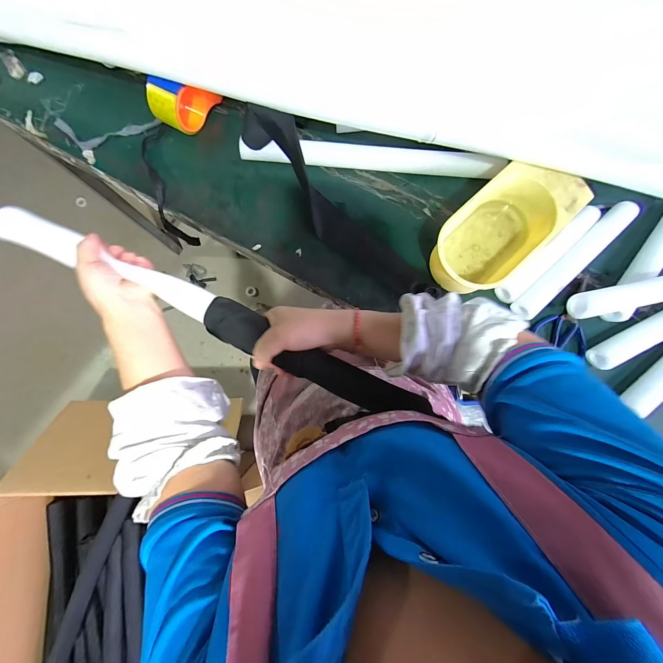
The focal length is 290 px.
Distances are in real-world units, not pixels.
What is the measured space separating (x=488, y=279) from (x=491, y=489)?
1.497 feet

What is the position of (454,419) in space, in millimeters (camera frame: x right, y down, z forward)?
(208, 147, 493)

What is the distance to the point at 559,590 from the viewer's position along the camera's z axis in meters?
0.153

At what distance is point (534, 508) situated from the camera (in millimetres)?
183

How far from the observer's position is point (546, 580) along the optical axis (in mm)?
157

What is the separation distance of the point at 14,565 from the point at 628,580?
1304mm

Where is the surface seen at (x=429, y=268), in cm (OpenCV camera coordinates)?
(19.1, -12.2, 56.9)

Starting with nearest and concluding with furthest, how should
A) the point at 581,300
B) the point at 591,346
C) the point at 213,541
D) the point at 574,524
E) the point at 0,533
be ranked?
the point at 574,524 → the point at 213,541 → the point at 581,300 → the point at 591,346 → the point at 0,533

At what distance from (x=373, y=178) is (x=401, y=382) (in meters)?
0.438

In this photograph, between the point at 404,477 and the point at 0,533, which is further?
the point at 0,533

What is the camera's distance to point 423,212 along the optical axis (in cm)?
61.2

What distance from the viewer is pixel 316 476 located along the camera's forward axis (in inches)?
9.90

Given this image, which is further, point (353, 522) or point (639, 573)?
point (353, 522)

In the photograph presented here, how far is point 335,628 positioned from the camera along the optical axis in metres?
0.156

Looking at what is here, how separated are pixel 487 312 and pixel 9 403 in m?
2.197

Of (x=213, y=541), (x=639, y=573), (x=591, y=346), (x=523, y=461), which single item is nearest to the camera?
(x=639, y=573)

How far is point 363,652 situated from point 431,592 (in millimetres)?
50

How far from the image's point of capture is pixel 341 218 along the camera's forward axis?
0.604 m

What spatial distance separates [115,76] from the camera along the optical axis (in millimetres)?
671

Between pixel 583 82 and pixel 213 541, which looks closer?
pixel 213 541

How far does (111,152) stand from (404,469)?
0.841 metres

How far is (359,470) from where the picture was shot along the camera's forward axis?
0.802 ft

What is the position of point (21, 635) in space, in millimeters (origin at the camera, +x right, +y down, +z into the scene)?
(-856, 839, 808)
